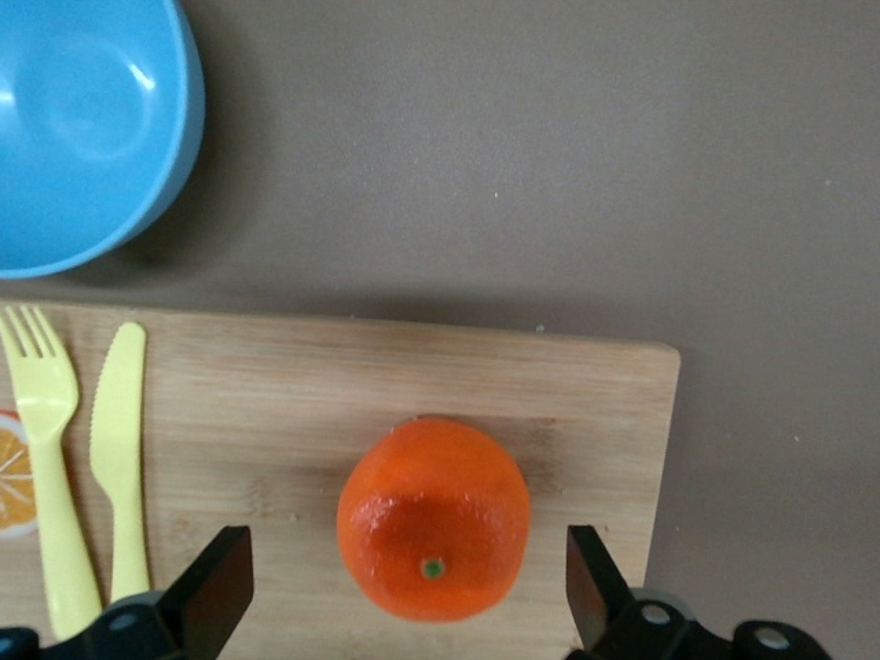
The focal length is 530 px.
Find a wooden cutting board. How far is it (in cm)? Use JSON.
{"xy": [275, 413], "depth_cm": 23.1}
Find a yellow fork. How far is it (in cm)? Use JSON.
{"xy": [48, 454], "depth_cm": 22.5}
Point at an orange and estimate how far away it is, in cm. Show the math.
Position in the image: (433, 520)
Opposite edges: (424, 620), (442, 419)
Apparent span = √((442 − 424)² + (620 − 419)²) = 202 px
Real span ≈ 7.4 cm
Depth = focal length × real span ÷ apparent span = 530 × 7.4 ÷ 202 = 19.4 cm
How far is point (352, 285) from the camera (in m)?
0.236
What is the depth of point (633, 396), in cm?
23.2
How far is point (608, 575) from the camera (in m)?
0.121
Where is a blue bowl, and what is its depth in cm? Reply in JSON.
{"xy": [77, 124], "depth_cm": 21.1}
